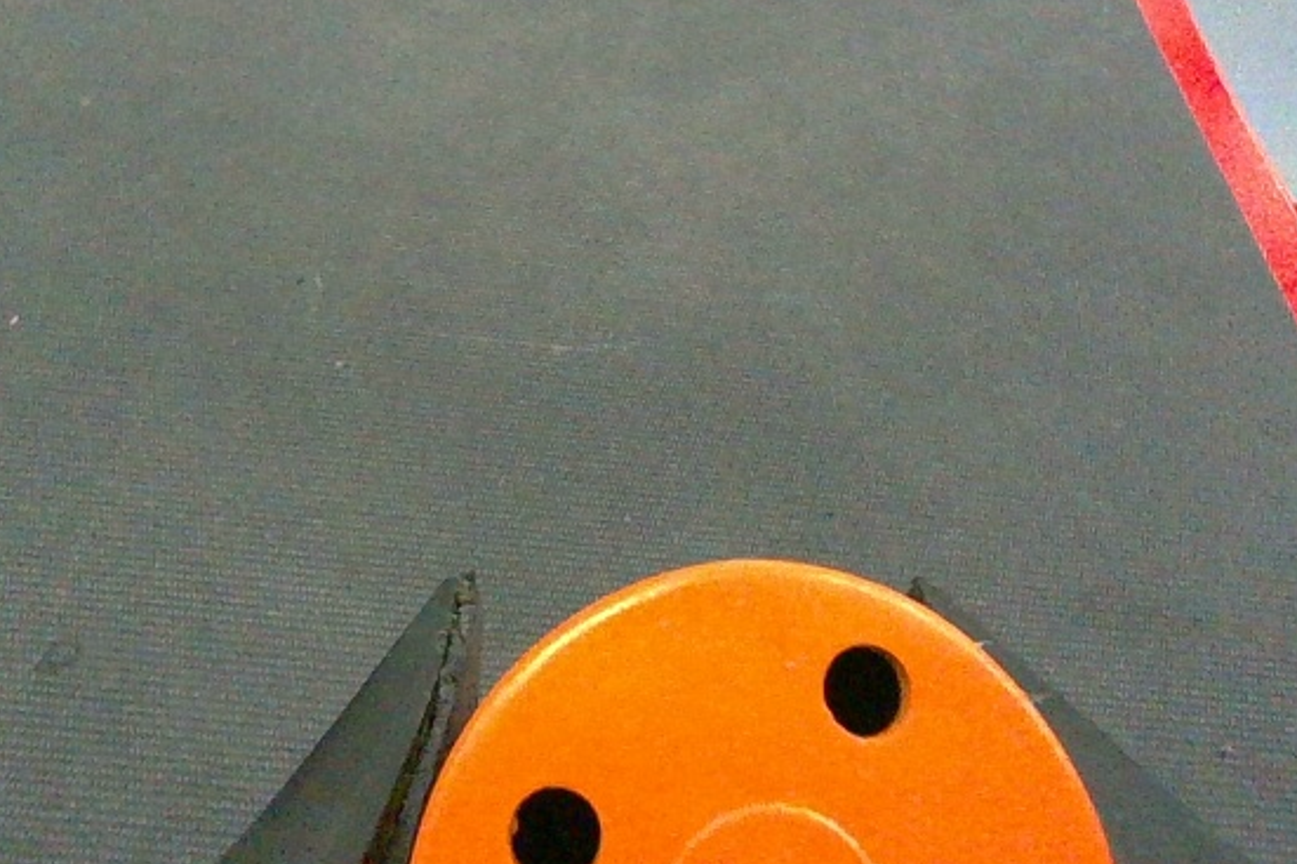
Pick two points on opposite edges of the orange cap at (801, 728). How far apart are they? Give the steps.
True span: about 4.1 cm
Endpoints: (467, 728), (1048, 728)
Apparent span = 1048 - 467 = 581 px
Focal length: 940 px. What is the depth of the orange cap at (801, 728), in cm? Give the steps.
Distance = focal length * true span / apparent span = 940 * 4.1 / 581 = 6.6 cm
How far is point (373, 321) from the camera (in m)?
0.307
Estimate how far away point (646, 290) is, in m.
0.326
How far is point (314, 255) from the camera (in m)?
0.323
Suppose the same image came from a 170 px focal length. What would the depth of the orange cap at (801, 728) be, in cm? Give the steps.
Distance = focal length * true span / apparent span = 170 * 4.1 / 581 = 1.2 cm
